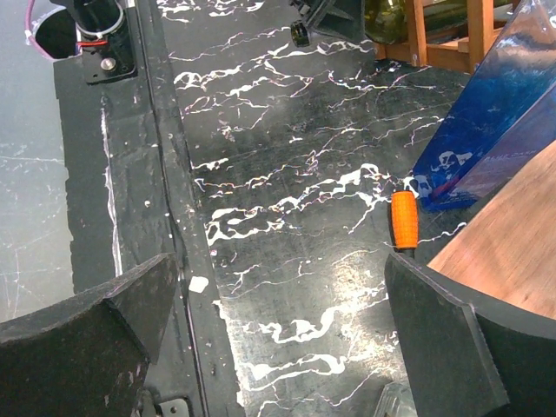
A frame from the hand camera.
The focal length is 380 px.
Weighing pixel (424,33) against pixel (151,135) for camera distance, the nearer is pixel (424,33).
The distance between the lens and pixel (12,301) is 42.2 cm.
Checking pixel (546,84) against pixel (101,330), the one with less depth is pixel (101,330).
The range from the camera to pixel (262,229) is 43.3 cm.
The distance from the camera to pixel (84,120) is 49.6 cm.
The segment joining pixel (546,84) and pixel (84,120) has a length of 49.9 cm.
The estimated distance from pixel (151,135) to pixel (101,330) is 43.4 cm.
